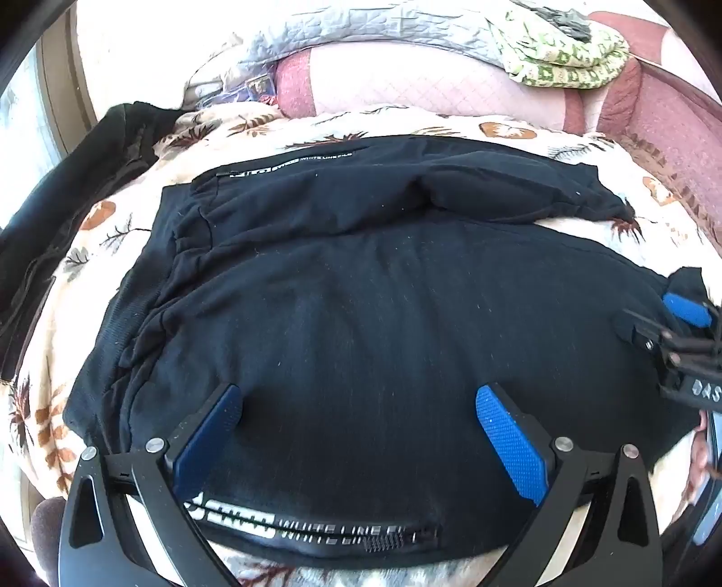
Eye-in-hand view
If I drew a straight line from point (158, 120) to point (440, 240), how long would it be?
A. 1.540m
B. 0.733m

B. 0.733m

Point (443, 336) — depth?
A. 0.267m
B. 0.578m
C. 0.057m
D. 0.123m

D. 0.123m

What's the camera depth reading for point (268, 308)?
A. 0.291m
B. 0.136m

B. 0.136m

what is distance of point (327, 300) to the camera
A. 0.208m
B. 0.061m
C. 0.092m
D. 0.138m

D. 0.138m

How far does point (303, 349) sit from point (354, 363)?

0.024m.

